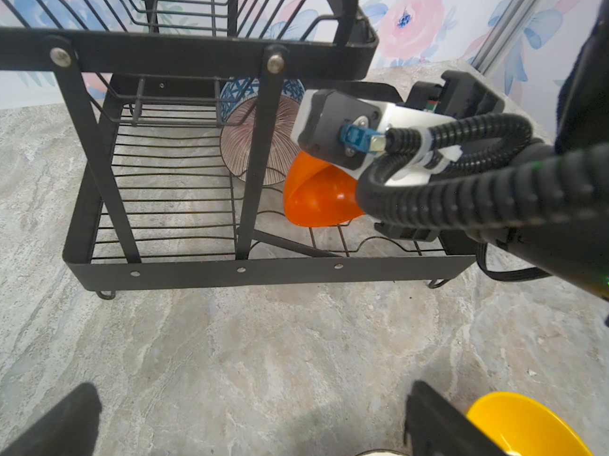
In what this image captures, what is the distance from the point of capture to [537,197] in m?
0.07

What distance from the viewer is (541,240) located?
178 mm

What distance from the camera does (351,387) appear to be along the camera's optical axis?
320 millimetres

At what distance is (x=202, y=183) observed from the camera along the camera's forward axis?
40.0 cm

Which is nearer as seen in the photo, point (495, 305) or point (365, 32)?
point (365, 32)

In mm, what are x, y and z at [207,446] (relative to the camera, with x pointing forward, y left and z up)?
(261, 84, -172)

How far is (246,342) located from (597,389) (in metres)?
0.37

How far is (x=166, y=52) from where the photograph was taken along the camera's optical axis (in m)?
0.13

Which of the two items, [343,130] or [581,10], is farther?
[581,10]

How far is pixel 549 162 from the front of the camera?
75mm

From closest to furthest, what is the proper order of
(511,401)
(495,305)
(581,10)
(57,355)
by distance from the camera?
(57,355), (511,401), (495,305), (581,10)

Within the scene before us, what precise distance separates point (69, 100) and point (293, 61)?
111 mm

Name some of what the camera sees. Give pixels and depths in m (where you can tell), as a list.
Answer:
- black wire dish rack [273,266]
- tabletop [200,368]: 0.290 m

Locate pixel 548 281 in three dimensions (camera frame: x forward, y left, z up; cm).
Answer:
(45.8, -30.0, -6.2)

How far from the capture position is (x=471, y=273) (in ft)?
1.42

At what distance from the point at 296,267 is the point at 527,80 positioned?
2.315 feet

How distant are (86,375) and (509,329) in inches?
17.55

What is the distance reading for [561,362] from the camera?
1.304ft
